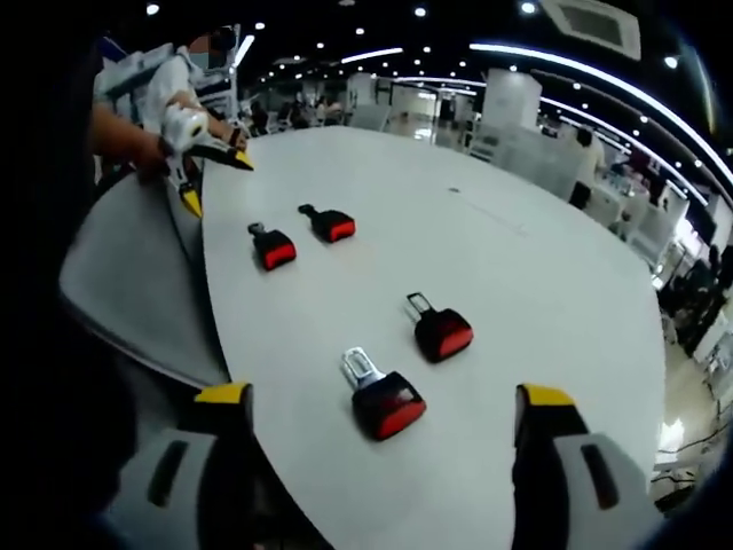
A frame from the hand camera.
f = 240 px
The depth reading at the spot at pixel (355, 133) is 52 inches.
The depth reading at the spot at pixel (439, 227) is 17 inches.
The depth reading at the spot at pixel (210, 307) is 11 inches.
